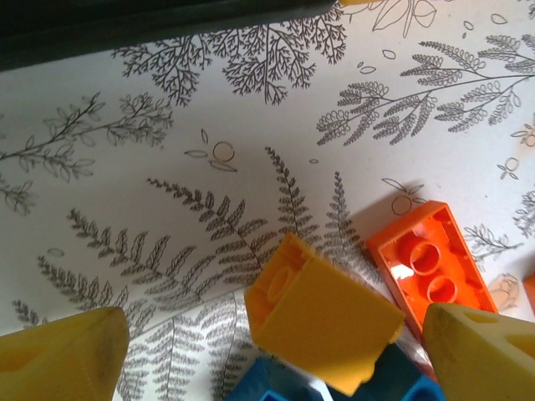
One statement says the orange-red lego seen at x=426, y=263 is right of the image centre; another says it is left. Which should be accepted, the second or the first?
the first
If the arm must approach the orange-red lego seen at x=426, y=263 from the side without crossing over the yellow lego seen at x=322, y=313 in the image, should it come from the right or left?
right
